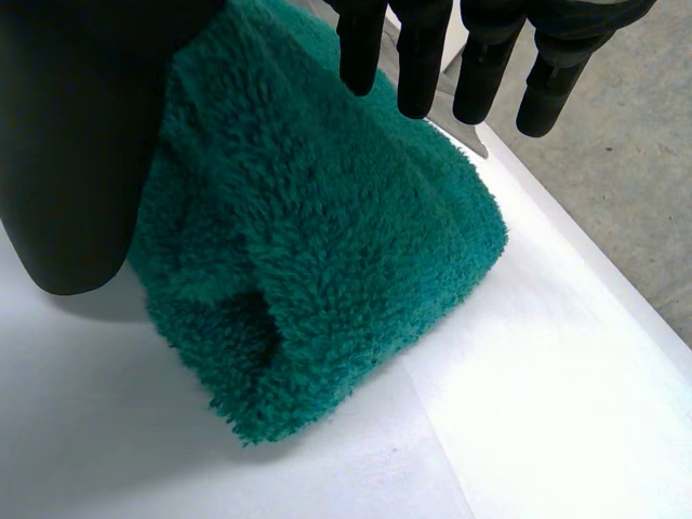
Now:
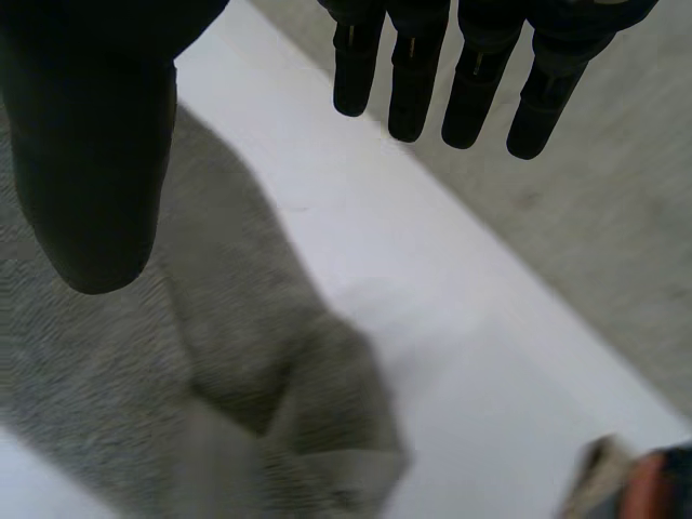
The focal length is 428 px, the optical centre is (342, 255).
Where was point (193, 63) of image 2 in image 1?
[479, 166]
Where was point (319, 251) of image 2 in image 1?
out of view
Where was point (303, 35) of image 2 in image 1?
[545, 152]
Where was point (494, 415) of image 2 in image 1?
out of view
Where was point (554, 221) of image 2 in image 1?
out of view
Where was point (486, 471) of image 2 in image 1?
out of view
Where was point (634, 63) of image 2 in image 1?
out of view
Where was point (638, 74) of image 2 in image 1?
out of view
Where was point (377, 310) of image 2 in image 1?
out of view
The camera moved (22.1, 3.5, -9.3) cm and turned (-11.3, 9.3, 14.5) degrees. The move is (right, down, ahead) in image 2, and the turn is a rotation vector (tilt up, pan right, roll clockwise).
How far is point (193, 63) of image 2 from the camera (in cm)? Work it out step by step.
Same point in image 1: (479, 166)
Lens distortion: small
Without the rotation = (479, 166) rotated by (11.3, -9.3, -14.5) degrees = (375, 54)
Parallax in x = 375 - 193 = 182 px
Pixels from centre = 375 - 342 = 33 px
Depth = (focal length × move right - pixels from centre × move ahead) / parallax = (428 × 22.1 - 33 × (-9.3)) / 182 = (9458.8 - (-306.9)) / 182 = 9765.7 / 182 = 53.7 cm
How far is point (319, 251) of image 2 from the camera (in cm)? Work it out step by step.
Same point in image 1: out of view, so can't triangulate
Depth ≈ 39.4 cm
